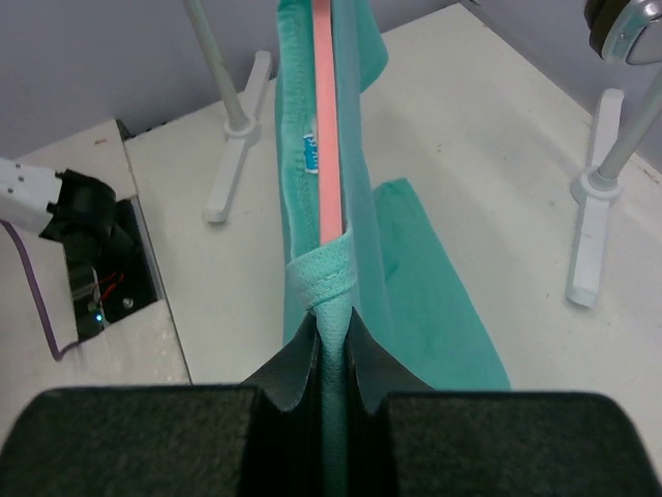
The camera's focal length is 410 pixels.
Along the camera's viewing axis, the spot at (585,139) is 616 millimetres out.
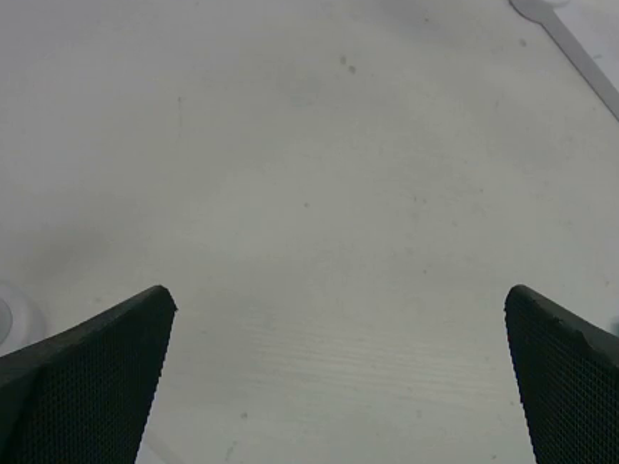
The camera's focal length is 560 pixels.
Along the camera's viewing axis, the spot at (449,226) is 434 millimetres out.
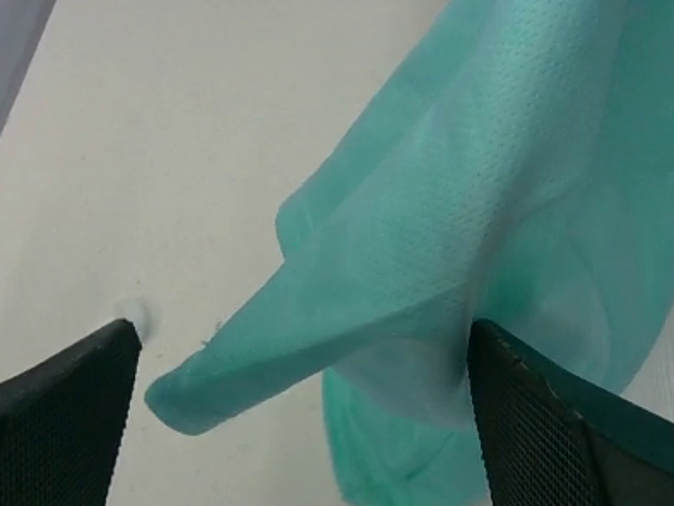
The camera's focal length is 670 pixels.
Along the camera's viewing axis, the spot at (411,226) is 130 millimetres out.
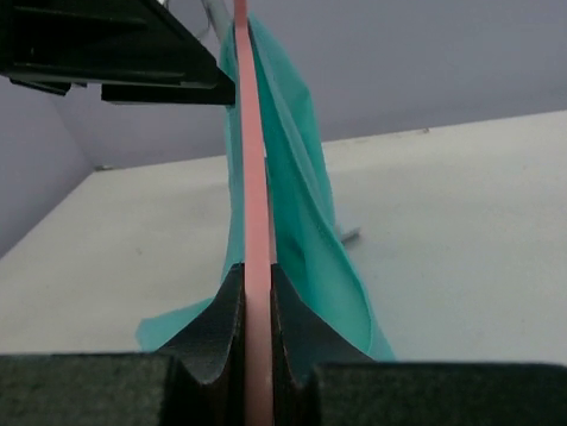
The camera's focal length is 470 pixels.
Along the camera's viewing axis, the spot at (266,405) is 99 millimetres out.
